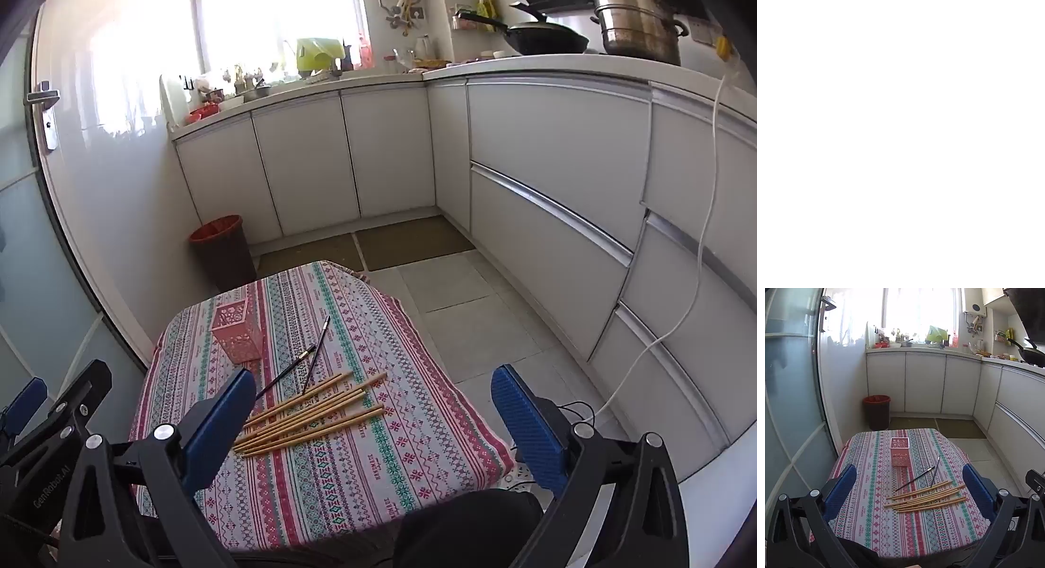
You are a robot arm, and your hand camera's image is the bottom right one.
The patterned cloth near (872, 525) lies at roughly 31.6 cm from the camera.
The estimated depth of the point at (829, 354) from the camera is 58.2 cm.
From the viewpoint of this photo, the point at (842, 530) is 28.2 cm away.
